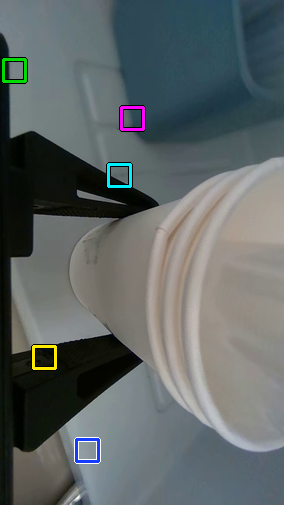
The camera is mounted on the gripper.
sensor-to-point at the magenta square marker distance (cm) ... 16.5
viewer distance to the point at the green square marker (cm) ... 13.0
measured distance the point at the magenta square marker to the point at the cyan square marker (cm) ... 3.7
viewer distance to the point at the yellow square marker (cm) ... 9.1
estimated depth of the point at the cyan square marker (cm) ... 16.4
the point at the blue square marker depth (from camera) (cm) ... 15.1
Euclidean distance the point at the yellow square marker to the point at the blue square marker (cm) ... 10.0
